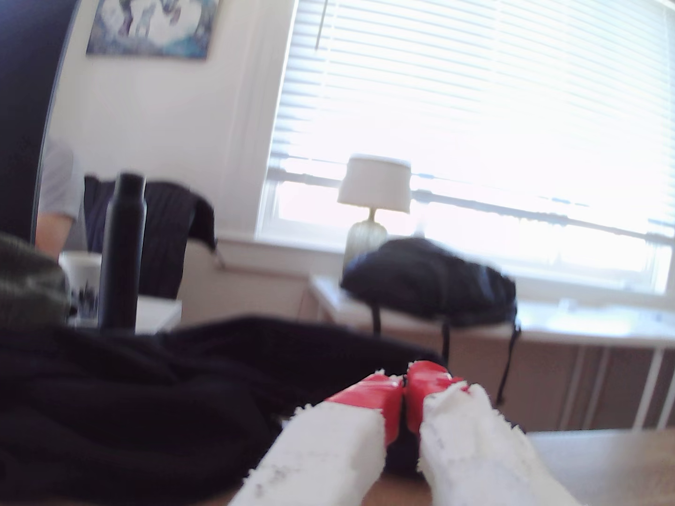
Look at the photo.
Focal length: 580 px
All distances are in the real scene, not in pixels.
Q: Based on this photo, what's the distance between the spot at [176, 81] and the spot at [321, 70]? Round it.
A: 42cm
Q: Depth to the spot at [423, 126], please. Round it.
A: 164cm
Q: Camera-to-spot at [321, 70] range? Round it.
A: 159cm
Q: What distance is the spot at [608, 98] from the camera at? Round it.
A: 170cm
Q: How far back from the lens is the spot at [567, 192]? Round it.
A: 170cm
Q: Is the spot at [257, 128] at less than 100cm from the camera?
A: nope
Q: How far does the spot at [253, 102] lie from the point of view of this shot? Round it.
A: 155cm
